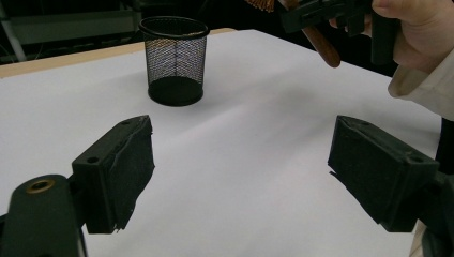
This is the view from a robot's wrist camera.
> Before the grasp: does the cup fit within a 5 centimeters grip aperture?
no
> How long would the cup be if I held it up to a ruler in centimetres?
around 12.7 centimeters
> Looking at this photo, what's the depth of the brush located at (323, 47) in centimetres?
around 27.9 centimeters
